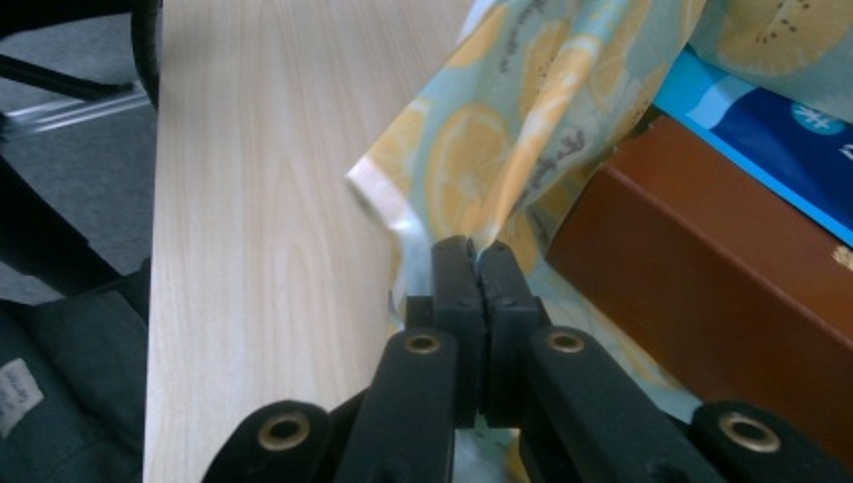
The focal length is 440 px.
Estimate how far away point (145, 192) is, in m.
0.963
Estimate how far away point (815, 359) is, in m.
0.117
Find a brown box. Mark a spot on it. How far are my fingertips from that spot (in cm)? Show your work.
Where the fingertips would meet: at (460, 266), depth ≈ 11.2 cm
Brown box: at (707, 302), depth ≈ 13.5 cm
Forward = object depth - fingertip depth = 13.5 - 11.2 = 2.3 cm
Right of the fingertips ≈ 7.8 cm
Down from the fingertips ≈ 1.3 cm
Straight-line distance = sqrt(forward^2 + right^2 + down^2) = sqrt(2.3^2 + 7.8^2 + 1.3^2) = 8.2 cm
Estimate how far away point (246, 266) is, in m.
0.193
